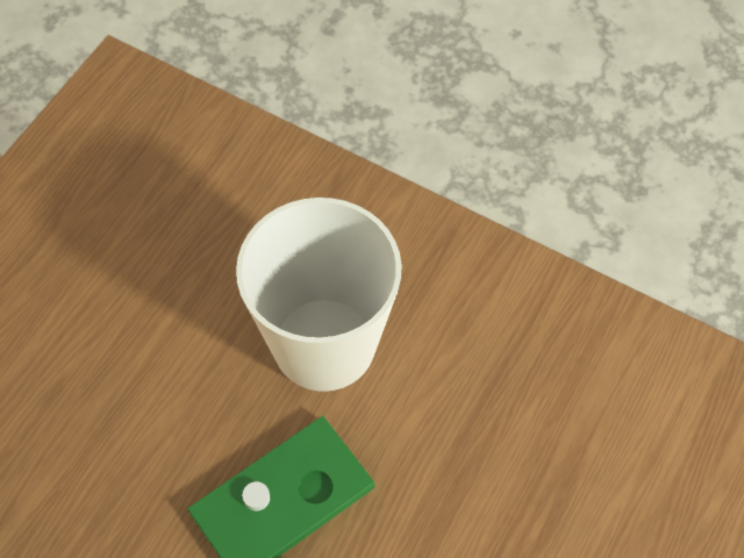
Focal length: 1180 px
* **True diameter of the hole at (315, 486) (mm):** 20
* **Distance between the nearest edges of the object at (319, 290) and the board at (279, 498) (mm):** 18
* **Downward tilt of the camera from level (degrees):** 62
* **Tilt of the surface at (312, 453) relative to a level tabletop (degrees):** 0
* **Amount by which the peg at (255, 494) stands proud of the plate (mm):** 6
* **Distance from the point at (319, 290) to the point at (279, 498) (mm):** 135
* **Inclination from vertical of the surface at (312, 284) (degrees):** 8
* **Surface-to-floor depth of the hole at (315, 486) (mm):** 5
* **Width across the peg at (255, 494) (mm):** 15
